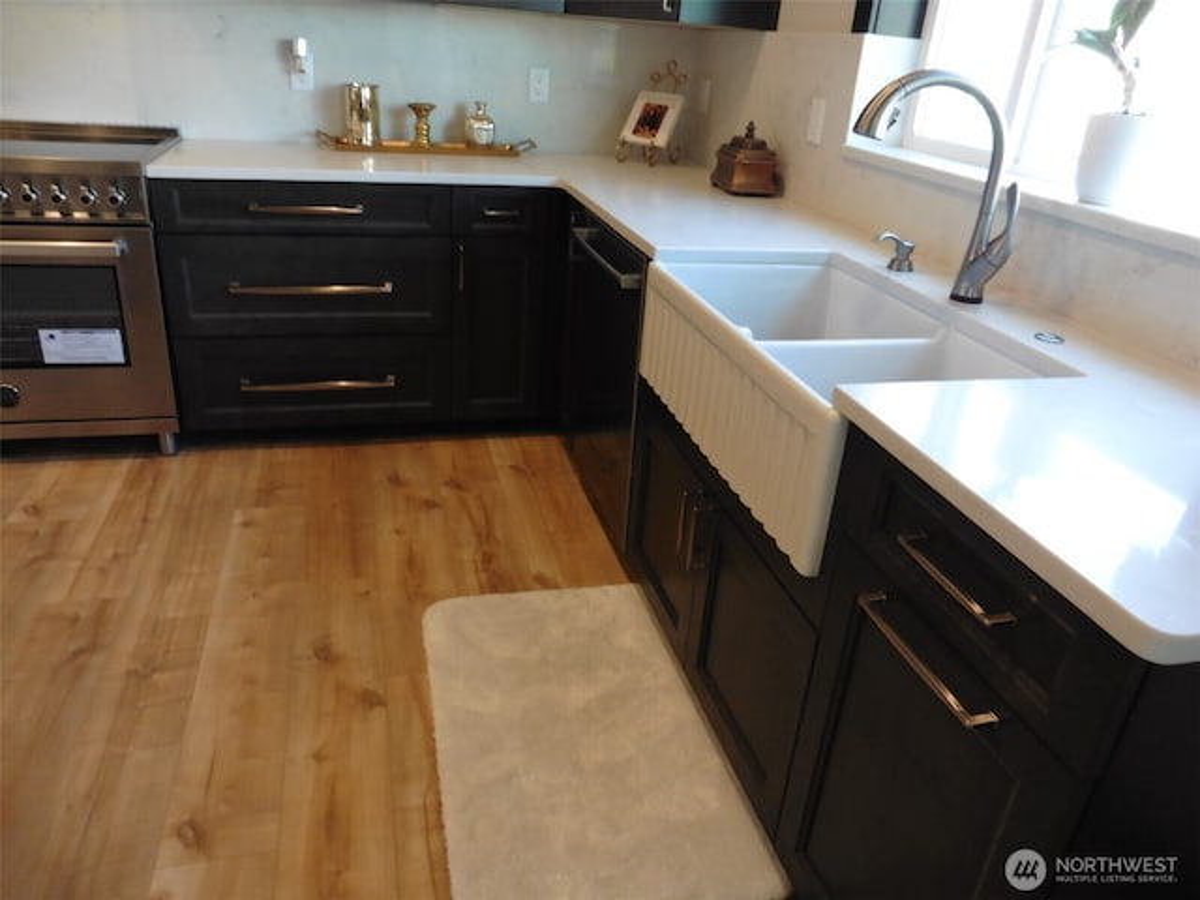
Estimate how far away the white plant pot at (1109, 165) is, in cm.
155.7
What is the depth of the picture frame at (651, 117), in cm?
307.3
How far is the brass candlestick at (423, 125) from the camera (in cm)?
300.4
